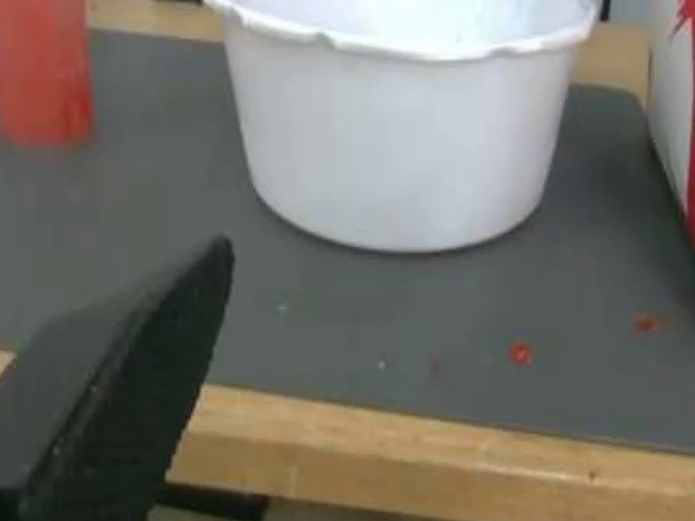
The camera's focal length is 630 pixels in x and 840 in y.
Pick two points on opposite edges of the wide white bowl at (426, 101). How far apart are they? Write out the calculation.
True size ≈ 17.6 cm
Edges: (233, 90), (562, 110)
Size in the image = sqrt((562 - 233)^2 + (110 - 90)^2) = 330 px
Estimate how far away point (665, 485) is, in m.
0.22
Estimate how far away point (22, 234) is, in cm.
33.3
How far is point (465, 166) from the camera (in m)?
0.31
